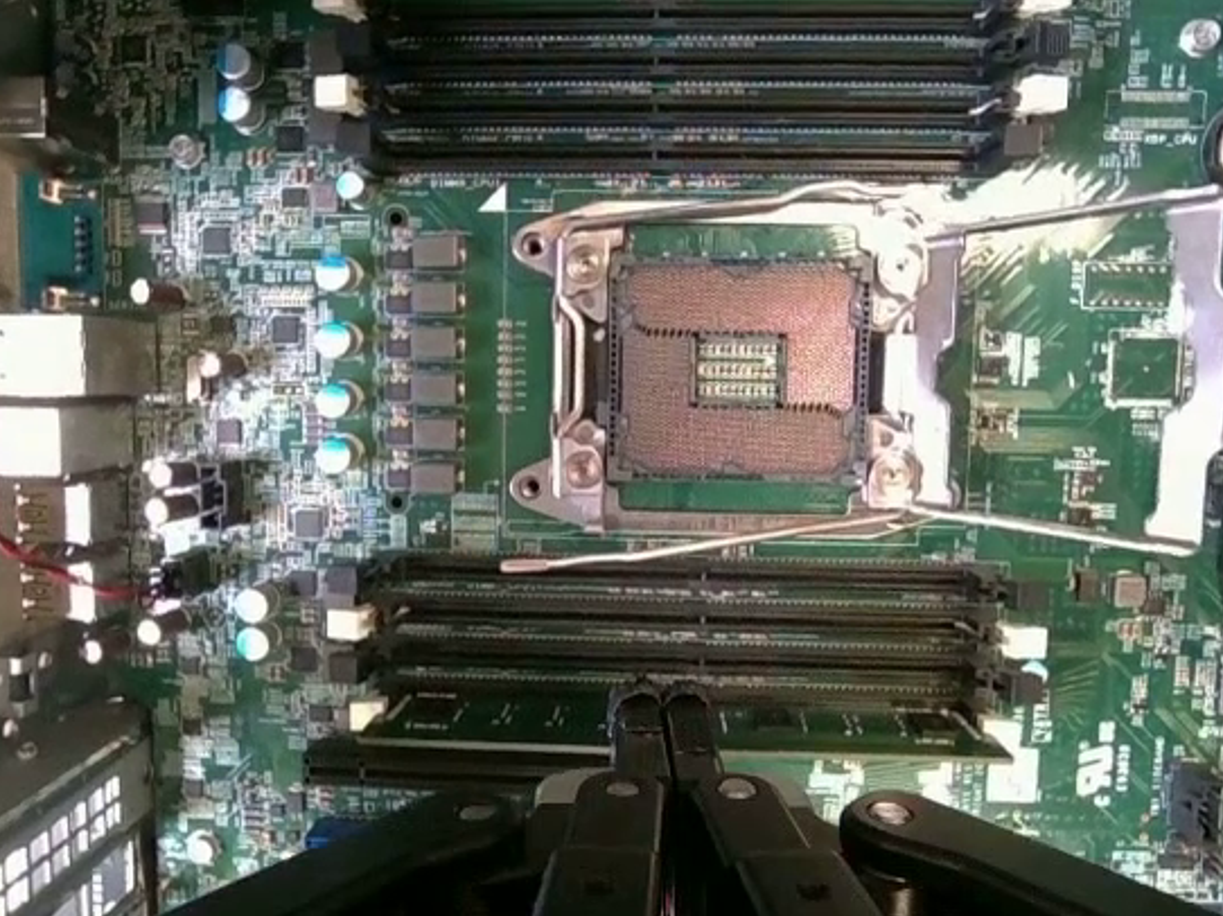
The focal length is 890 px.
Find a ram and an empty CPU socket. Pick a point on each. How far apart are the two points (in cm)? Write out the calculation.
Ram: pixel (824, 718), depth ≈ 20.2 cm
Empty CPU socket: pixel (738, 368), depth ≈ 20.4 cm
Offset across the image ≈ 8.2 cm
Depth offset = 20.4 - 20.2 = 0.2 cm
Straight-line distance = √(offset across the image² + depth offset²) = √(8.2² + 0.2²) = 8.2 cm
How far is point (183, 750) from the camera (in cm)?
22.1
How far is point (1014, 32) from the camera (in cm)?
18.2
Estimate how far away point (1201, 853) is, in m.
0.21
